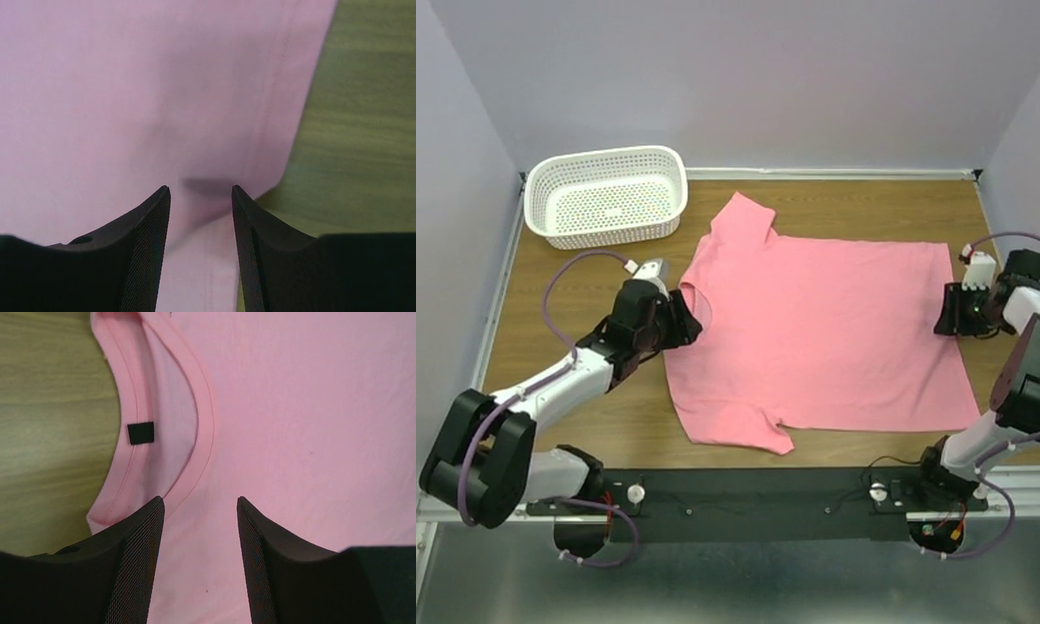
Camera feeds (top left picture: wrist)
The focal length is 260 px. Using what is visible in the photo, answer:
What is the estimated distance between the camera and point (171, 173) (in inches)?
6.67

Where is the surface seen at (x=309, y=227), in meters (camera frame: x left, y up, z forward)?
(-0.065, -0.045, 0.165)

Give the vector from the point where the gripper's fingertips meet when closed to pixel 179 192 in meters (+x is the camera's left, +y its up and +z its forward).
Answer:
(0.015, -0.004, 0.024)

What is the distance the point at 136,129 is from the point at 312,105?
10.7 cm

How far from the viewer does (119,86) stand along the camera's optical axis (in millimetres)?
156

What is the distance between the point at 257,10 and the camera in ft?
0.428

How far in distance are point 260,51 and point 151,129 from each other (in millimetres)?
79

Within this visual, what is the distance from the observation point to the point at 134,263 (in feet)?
0.247

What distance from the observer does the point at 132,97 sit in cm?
15.7

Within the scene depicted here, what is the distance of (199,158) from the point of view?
6.39 inches

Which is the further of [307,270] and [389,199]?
[389,199]

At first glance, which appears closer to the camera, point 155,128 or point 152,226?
point 152,226

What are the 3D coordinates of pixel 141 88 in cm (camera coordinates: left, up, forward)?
(4.0, 4.2, 15.4)

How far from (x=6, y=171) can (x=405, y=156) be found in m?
0.268

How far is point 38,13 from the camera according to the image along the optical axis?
5.88 inches

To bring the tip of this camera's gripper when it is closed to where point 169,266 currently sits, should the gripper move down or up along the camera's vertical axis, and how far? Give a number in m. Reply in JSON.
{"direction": "down", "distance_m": 0.064}

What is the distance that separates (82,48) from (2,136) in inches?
3.67

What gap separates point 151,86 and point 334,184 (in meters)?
0.124

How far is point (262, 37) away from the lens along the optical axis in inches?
5.29

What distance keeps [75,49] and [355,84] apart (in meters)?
0.161

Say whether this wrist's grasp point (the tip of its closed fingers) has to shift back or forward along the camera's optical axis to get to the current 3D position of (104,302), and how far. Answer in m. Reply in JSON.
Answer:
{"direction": "back", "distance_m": 0.087}

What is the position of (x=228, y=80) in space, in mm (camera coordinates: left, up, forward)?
(-11, 44, 144)

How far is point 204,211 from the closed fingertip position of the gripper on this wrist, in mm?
31

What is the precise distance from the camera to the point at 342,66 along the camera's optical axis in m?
0.132

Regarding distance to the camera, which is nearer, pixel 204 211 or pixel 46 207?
pixel 204 211

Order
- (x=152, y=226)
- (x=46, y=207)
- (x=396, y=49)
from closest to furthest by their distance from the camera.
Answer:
(x=152, y=226), (x=396, y=49), (x=46, y=207)

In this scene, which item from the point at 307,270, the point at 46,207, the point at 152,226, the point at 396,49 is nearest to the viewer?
the point at 307,270
